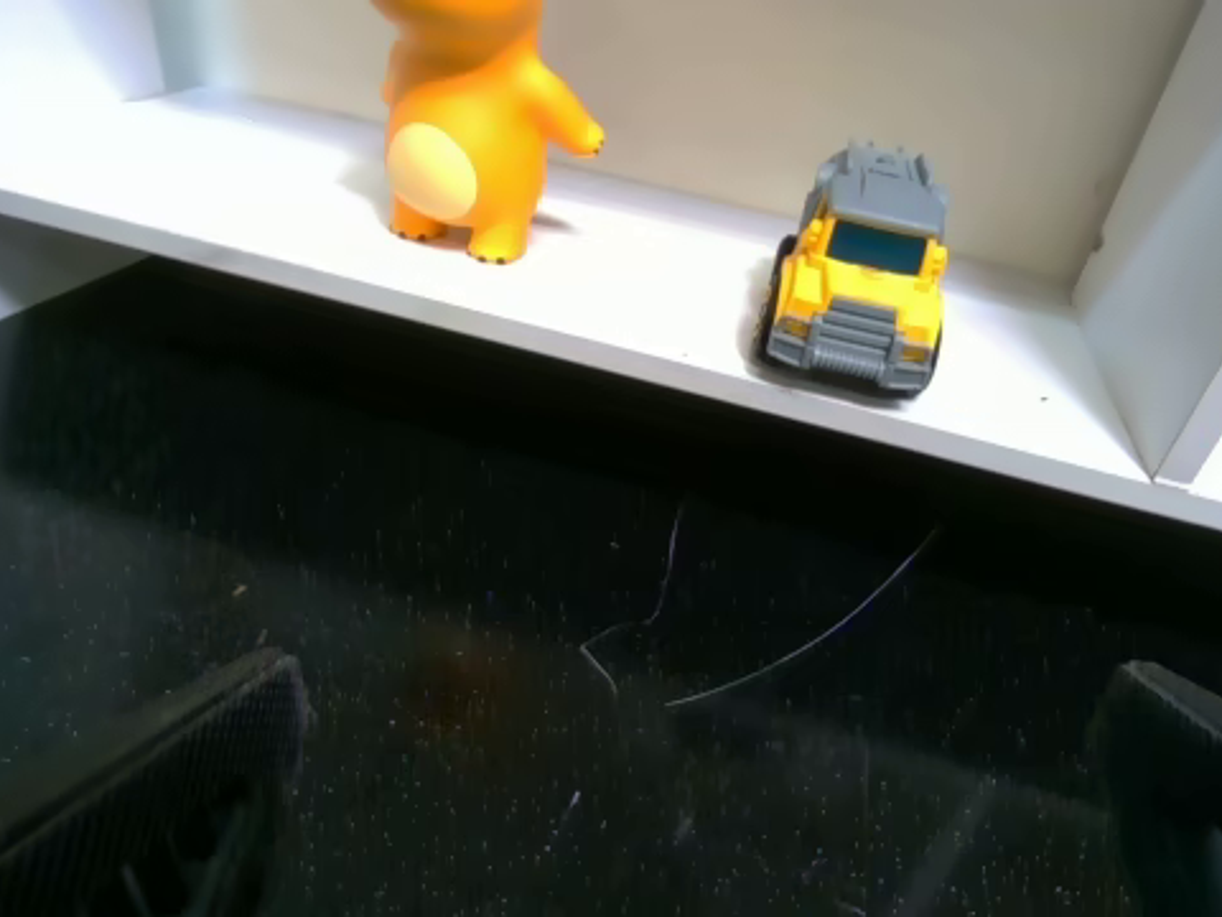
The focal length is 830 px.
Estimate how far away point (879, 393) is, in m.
0.301
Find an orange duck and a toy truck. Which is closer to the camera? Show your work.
Orange duck: at (464, 128), depth ≈ 31.0 cm
Toy truck: at (861, 266), depth ≈ 27.7 cm
Comparison: 27.7 < 31.0
Closer: toy truck
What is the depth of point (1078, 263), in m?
0.435
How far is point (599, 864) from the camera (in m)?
0.237
